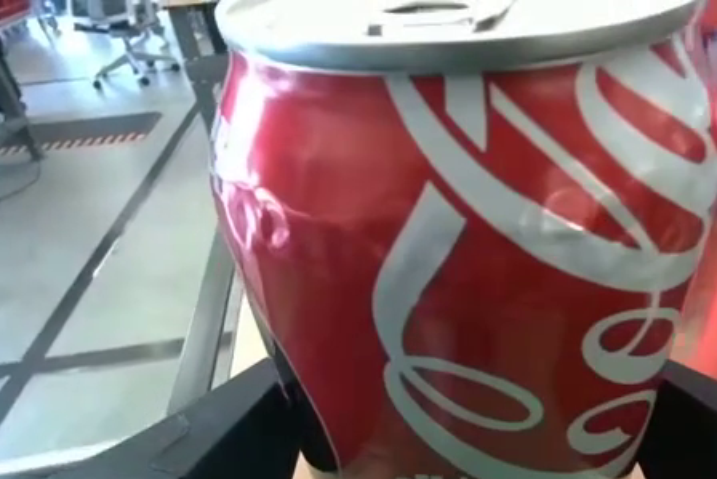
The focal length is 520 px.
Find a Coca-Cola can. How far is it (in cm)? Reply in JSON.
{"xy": [469, 161], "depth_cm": 5.4}
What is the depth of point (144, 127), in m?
3.136
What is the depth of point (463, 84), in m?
0.054
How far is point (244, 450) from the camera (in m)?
0.073
